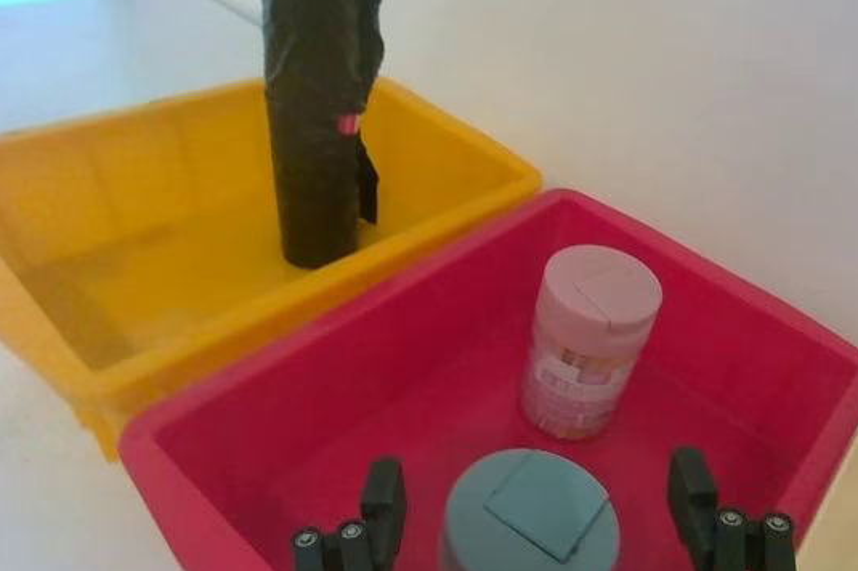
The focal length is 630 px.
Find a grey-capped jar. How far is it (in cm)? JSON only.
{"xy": [525, 531], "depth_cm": 17.3}
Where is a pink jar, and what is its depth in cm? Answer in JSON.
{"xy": [587, 342], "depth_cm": 24.9}
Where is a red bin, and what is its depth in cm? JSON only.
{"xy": [238, 486], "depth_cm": 24.1}
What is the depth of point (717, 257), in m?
0.41
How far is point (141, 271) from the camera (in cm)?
33.7
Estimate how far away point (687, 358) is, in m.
0.32
